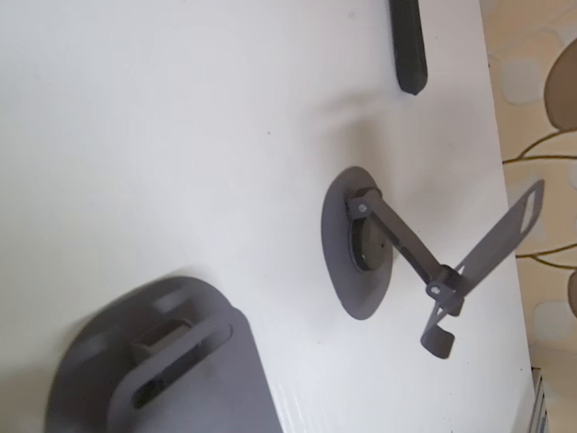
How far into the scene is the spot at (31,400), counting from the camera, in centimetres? 9.3
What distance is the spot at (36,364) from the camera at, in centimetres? 9.6
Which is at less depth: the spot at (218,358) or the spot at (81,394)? spot at (81,394)
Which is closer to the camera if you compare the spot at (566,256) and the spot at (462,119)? spot at (462,119)
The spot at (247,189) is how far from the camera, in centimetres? 16.9
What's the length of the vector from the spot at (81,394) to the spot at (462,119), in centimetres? 44.0
